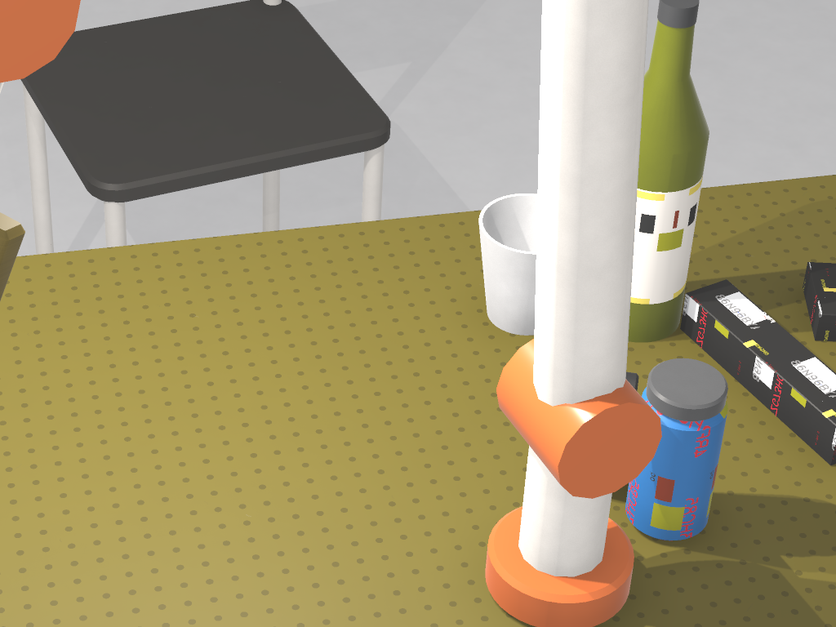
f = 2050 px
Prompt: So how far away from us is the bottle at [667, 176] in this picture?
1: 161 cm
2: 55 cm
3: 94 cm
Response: 1

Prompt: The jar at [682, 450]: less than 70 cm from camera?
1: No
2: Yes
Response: 1

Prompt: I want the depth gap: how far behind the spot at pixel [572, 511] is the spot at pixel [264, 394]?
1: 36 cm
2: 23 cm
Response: 2

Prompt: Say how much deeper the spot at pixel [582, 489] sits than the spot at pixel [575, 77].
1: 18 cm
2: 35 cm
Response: 1

